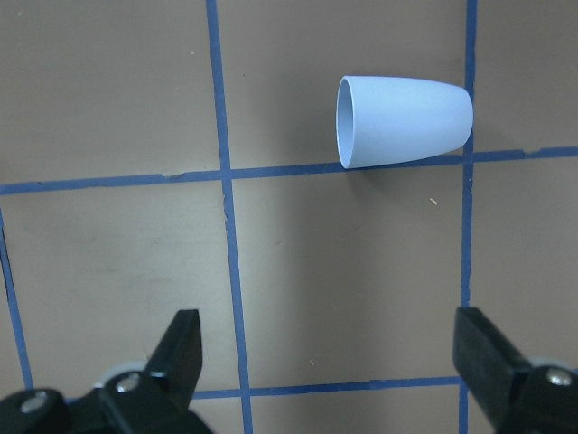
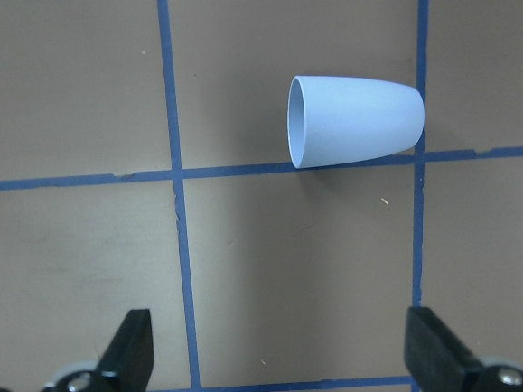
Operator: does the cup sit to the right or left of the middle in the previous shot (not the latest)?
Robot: Right
